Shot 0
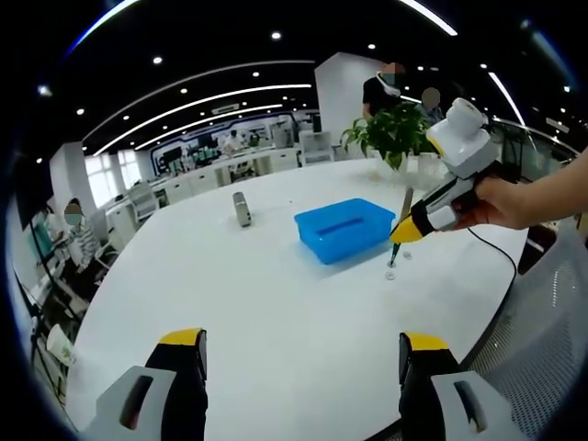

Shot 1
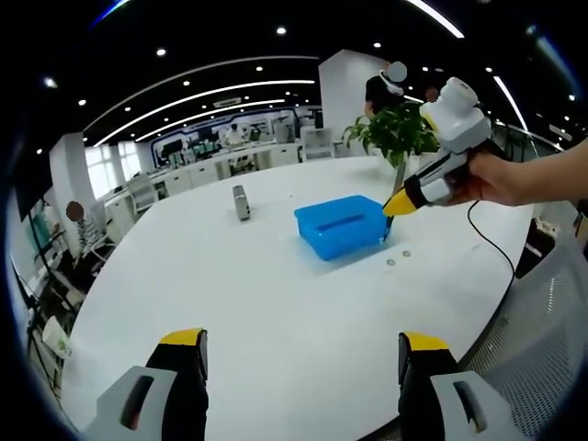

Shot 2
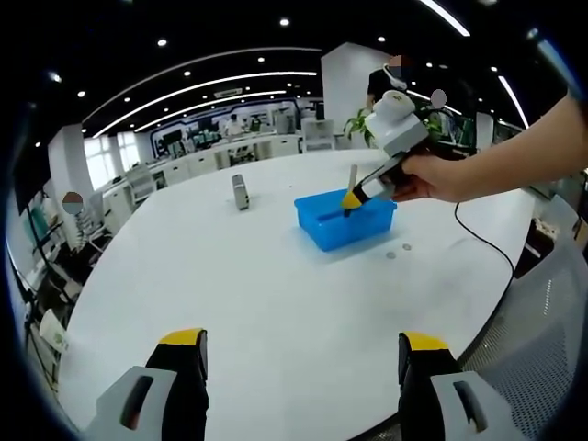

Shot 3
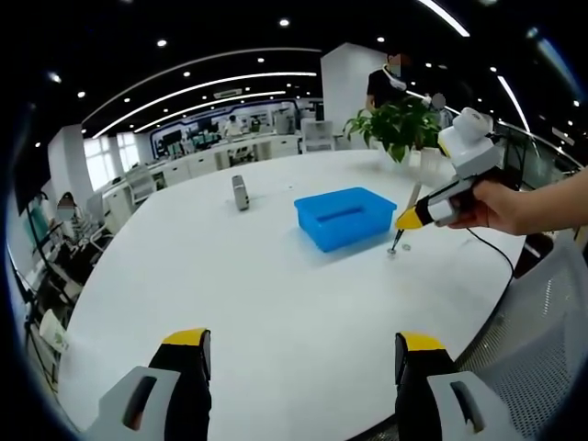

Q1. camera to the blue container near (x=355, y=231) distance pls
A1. Around 13 in.

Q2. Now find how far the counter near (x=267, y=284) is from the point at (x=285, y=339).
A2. Around 4 in.

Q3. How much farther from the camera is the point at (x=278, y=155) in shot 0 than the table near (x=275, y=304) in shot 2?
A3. 91 in.

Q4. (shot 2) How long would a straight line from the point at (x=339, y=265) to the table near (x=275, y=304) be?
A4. Around 5 in.

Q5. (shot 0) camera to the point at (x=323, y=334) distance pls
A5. Around 8 in.

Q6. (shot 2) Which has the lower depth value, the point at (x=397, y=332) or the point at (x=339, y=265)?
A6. The point at (x=397, y=332).

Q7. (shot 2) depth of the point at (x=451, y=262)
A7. Around 10 in.

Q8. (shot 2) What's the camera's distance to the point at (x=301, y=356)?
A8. Around 7 in.

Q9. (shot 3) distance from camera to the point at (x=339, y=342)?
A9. Around 7 in.

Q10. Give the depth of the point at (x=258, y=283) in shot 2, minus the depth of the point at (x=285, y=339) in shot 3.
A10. 3 in.

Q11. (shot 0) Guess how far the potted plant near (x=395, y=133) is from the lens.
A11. Around 21 in.

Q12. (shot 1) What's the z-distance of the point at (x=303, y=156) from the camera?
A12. Around 107 in.

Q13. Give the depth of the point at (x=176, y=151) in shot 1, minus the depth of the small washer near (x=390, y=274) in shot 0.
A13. 148 in.

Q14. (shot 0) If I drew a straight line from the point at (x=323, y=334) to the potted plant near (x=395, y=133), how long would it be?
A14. Around 25 in.

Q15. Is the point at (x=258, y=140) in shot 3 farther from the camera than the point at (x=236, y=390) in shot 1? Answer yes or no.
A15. Yes.

